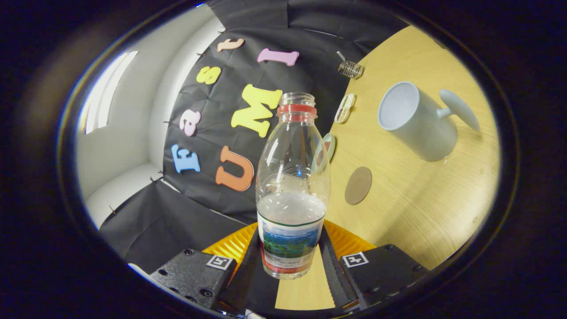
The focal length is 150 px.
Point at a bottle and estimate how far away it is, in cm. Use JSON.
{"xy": [292, 177], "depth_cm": 9.2}
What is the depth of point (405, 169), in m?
0.18
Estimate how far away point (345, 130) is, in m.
0.52
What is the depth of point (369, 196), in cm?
25.9
